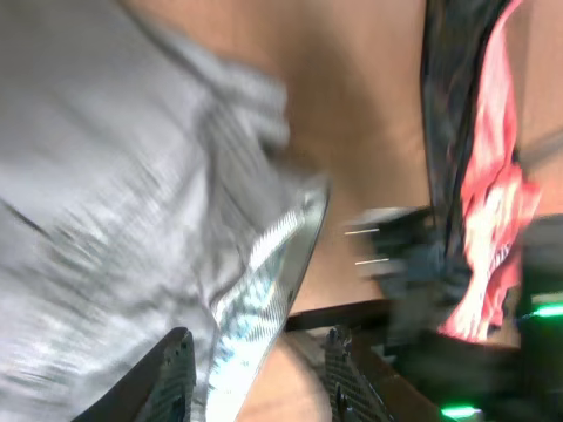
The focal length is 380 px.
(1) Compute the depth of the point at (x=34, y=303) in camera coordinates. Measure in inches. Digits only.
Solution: 9.1
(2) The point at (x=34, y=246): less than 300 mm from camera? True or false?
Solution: true
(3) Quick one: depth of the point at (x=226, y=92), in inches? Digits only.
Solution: 12.4
